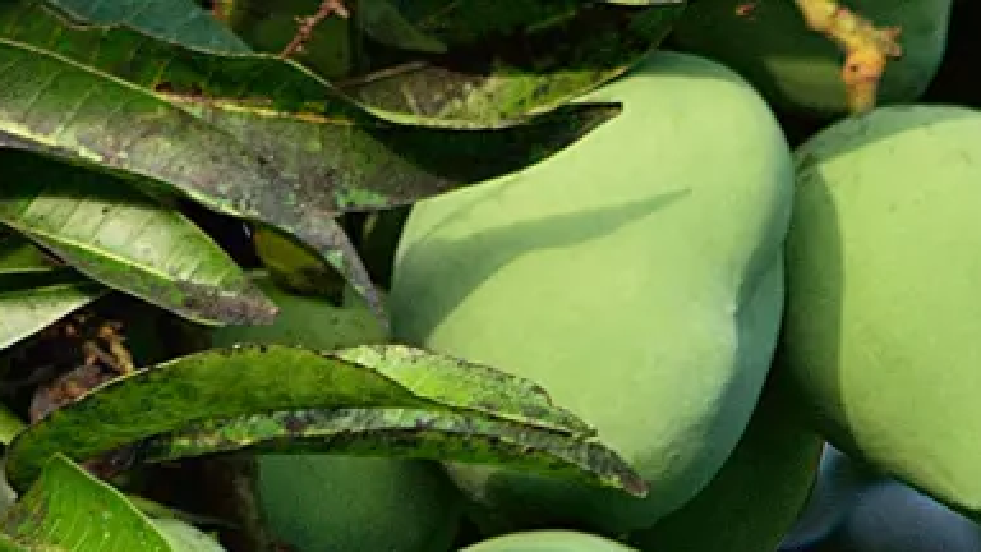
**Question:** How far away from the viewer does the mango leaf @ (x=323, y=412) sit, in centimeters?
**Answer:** 84.1 cm

